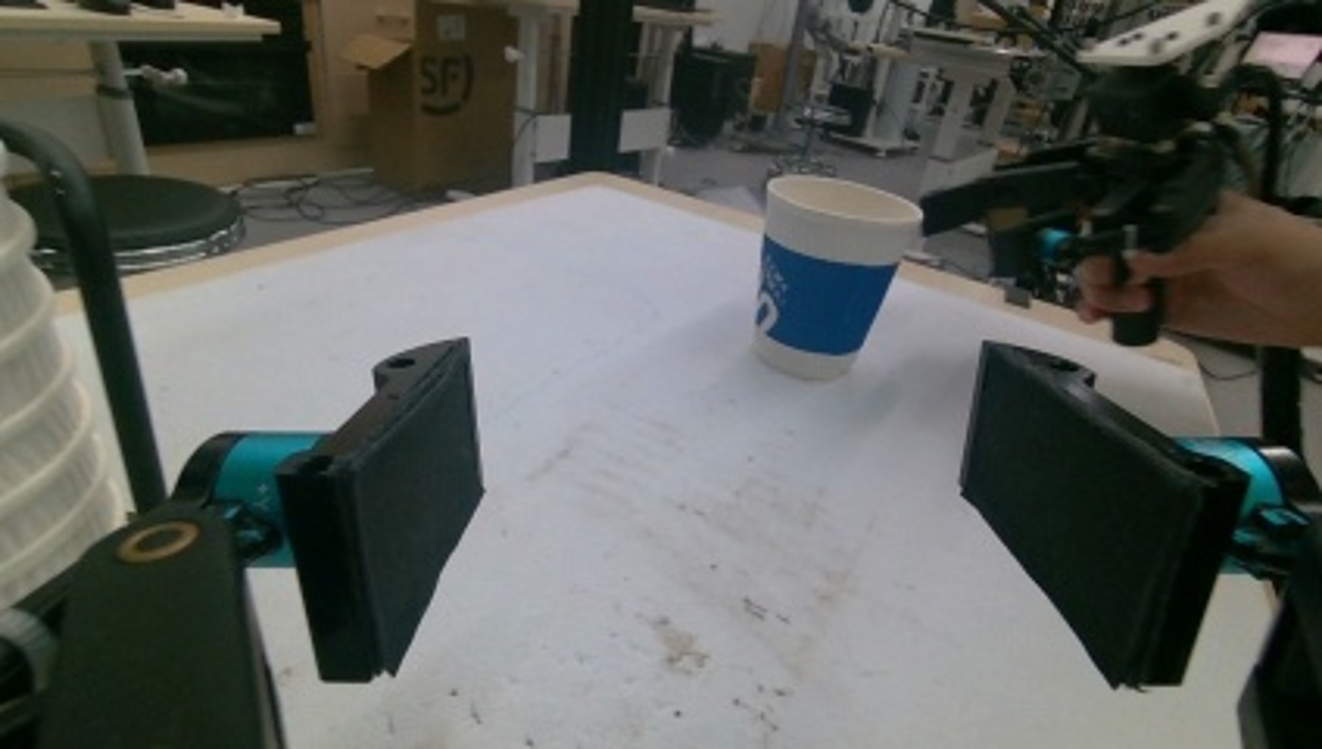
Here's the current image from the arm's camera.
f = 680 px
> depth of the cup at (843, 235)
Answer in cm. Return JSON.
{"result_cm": 31.6}
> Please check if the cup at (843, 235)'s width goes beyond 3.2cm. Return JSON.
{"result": true}
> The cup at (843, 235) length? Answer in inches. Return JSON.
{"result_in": 4.3}
